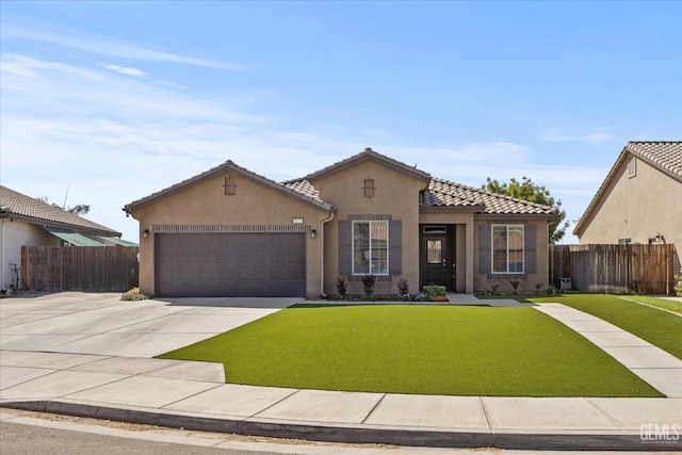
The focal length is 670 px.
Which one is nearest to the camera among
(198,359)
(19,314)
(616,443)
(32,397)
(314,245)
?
(616,443)

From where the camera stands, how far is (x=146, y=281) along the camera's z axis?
903 inches

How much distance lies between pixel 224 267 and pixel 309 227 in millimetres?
3242

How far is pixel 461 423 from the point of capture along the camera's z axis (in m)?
7.66

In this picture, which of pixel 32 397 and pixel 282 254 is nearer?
pixel 32 397

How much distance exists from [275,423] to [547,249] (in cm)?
1834

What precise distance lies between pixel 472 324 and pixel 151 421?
25.2 feet

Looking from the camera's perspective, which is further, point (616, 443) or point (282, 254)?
point (282, 254)

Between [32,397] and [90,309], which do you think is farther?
[90,309]

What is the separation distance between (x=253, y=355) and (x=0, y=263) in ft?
61.3

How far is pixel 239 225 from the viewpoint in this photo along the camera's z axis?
22578mm

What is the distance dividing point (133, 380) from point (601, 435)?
22.3ft

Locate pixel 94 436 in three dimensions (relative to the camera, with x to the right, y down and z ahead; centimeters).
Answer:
(-288, 244, 783)

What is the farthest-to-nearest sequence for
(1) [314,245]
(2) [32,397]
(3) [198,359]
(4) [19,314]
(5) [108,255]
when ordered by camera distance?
1. (5) [108,255]
2. (1) [314,245]
3. (4) [19,314]
4. (3) [198,359]
5. (2) [32,397]

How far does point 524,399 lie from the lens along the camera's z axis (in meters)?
8.73

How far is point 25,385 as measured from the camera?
1041 centimetres

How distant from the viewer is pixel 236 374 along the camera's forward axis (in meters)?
10.6

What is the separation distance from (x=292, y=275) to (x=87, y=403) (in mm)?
13628

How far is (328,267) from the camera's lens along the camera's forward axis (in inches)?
903

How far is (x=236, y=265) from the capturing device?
22.7 meters

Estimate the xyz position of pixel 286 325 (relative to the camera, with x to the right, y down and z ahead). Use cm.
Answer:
(-122, 217, 1485)

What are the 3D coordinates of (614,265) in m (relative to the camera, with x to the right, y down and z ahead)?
(9.92, 1.39, 24.31)

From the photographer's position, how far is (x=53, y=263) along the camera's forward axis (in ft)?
90.7
